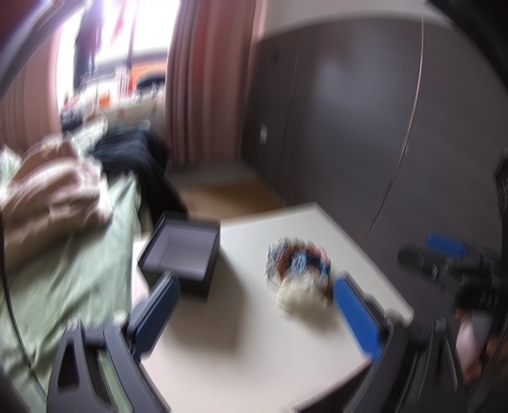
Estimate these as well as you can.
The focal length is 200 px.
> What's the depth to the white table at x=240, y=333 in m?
~0.236 metres
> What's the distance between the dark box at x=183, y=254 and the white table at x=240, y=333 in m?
~0.175 metres
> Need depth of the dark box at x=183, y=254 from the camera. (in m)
~0.332 metres
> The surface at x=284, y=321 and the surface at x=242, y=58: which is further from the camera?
The surface at x=242, y=58
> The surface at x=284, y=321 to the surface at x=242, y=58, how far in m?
~1.709 metres
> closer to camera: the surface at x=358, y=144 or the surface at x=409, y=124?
The surface at x=409, y=124
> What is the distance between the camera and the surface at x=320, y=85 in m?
~0.754 metres
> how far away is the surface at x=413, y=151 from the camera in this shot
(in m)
~0.459 metres
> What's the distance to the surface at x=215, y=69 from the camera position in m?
~1.173 metres
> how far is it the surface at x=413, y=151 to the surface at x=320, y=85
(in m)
~0.567 metres
